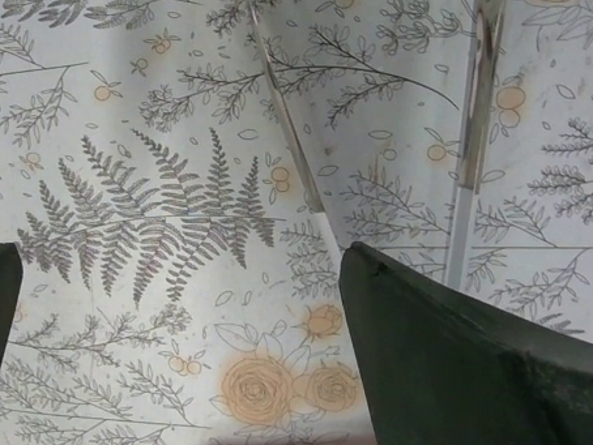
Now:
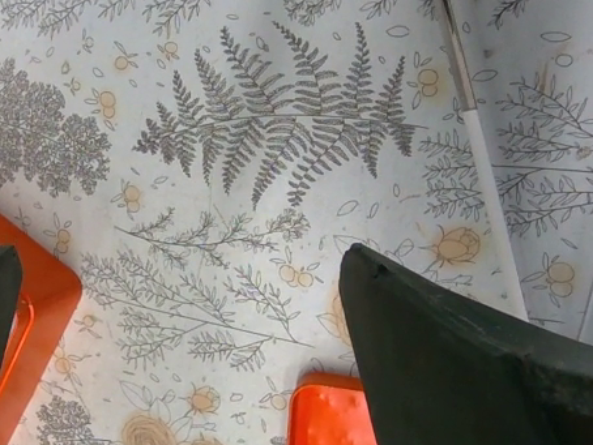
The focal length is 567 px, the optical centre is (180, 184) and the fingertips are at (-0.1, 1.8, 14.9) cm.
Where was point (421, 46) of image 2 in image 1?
[270, 147]
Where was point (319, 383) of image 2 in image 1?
out of view
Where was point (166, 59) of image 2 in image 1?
[30, 169]
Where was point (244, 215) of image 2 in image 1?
[128, 314]
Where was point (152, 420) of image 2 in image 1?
out of view
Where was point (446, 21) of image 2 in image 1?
[287, 124]
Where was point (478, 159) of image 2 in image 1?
[329, 244]
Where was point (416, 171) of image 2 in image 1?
[280, 259]
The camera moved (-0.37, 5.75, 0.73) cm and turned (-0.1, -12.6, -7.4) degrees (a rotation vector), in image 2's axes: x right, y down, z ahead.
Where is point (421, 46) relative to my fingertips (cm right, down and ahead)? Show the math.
In image 1: (270, 147)
Lens distortion: small
Corrected for the turn = (270, 147) rotated by (0.1, 12.6, 7.4) degrees = (409, 165)
Shift in y = 165 - 46 = 119 px
Pixels from centre = 165 - 184 = -19 px
Depth = (focal length · move down - pixels from centre · move ahead) / shift = (567 · 5.75 - (-19) · 0.73) / 119 = (3260.25 - (-13.87)) / 119 = 3274.12 / 119 = 27.5 cm
Right of the camera = (x - centre x) · depth / focal length = (421 - 180) · 27.5 / 567 = 11.7 cm
Down from the camera = (y - centre y) · depth / focal length = (46 - 184) · 27.5 / 567 = -6.7 cm
Offset = (right, down, depth) - fingertips = (11.7, -6.7, 27.5) - (-0.1, 1.8, 14.9) = (11.8, -8.5, 12.6) cm
Is that point where the fingertips would close? no
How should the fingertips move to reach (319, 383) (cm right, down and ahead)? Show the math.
In image 1: out of view, so can't triangulate
Depth by eye ≈ 30.5 cm
Right of the camera = (x - centre x) · depth / focal length = (319 - 180) · 30.5 / 567 = 7.5 cm
Down from the camera = (y - centre y) · depth / focal length = (383 - 184) · 30.5 / 567 = 10.7 cm
Offset = (right, down, depth) - fingertips = (7.5, 10.7, 30.5) - (-0.1, 1.8, 14.9) = (7.6, 8.9, 15.6) cm
Is that point where the fingertips would close? no
